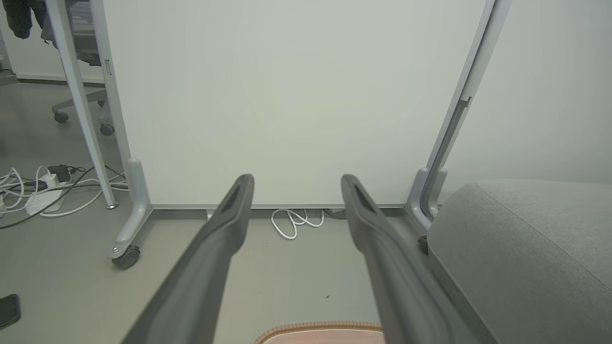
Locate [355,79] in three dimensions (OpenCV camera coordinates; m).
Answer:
(0.140, -0.244, 0.656)

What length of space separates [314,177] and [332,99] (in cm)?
26.4

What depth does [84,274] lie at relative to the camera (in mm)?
587

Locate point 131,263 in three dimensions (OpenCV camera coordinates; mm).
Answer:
(-480, 273, 625)

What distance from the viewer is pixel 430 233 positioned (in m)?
0.672

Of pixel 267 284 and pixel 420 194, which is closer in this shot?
pixel 267 284

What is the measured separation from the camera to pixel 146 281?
59.3 centimetres

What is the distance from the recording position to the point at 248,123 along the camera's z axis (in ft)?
2.198

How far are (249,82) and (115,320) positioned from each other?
65.0cm

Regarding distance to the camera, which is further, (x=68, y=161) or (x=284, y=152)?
(x=68, y=161)

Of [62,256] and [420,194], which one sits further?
[420,194]

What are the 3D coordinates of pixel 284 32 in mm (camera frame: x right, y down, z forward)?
(-52, -332, 577)

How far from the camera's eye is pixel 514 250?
1.403 feet

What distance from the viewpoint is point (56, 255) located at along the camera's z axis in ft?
2.043

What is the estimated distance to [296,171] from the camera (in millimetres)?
768

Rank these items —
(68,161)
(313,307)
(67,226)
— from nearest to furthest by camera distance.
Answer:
(313,307) < (67,226) < (68,161)

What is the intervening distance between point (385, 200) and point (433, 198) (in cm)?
19.7

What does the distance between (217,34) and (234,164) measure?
357mm

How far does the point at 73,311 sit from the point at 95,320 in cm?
6.5

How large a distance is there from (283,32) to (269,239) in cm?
61.7

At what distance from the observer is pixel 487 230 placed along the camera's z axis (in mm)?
487

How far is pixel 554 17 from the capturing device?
63.4cm

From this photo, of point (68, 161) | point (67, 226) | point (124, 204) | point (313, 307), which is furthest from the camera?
point (68, 161)
